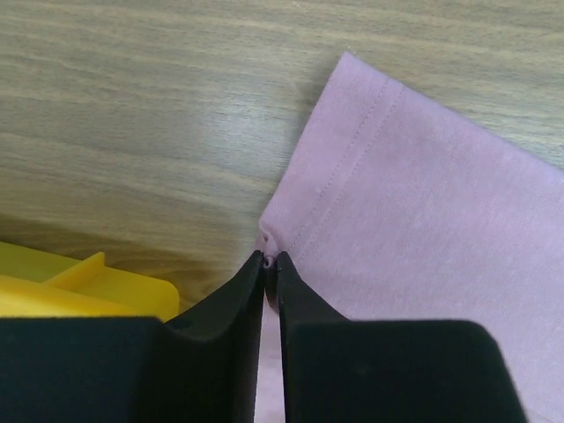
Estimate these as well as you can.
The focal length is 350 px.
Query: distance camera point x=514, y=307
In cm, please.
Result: Depth: 15.2 centimetres.
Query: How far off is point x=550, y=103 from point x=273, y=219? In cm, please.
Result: Estimated: 12.1 centimetres.
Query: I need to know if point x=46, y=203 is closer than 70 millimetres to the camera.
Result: Nope
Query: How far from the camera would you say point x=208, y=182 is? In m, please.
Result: Somewhere near 0.158 metres.
